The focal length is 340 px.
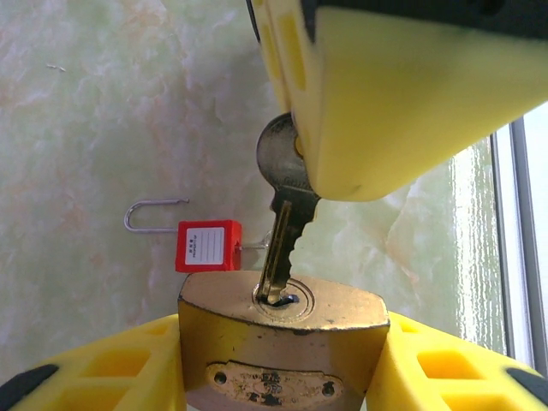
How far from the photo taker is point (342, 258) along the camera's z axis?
0.806ft

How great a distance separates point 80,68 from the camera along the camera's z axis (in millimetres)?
341

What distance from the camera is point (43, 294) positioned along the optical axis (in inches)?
11.53

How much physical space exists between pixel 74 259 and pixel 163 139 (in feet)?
0.431

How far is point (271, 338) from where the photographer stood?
70 millimetres

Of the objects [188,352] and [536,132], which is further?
[536,132]

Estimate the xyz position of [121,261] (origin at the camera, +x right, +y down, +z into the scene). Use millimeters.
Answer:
(-129, 48, 283)

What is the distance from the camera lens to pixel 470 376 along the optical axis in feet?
0.202

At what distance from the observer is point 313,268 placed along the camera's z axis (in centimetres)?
24.9

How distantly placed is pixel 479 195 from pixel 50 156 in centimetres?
37.4

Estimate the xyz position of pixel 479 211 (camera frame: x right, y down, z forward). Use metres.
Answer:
(0.143, 0.004, 0.233)

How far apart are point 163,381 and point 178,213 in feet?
0.749

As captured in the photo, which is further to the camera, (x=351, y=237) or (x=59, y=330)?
(x=59, y=330)

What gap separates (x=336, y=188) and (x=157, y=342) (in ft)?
0.163

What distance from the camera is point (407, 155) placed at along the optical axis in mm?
52

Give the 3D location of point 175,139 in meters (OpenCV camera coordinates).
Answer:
(-0.088, -0.058, 0.298)

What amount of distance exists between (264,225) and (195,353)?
0.619ft

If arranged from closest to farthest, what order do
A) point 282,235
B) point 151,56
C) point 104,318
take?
point 282,235 < point 104,318 < point 151,56

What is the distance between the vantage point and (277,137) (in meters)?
0.065

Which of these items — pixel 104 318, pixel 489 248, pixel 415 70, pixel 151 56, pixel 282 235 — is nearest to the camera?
pixel 415 70

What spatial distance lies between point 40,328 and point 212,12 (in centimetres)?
32.5

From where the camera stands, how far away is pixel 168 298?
0.878ft

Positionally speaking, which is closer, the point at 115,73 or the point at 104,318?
the point at 104,318
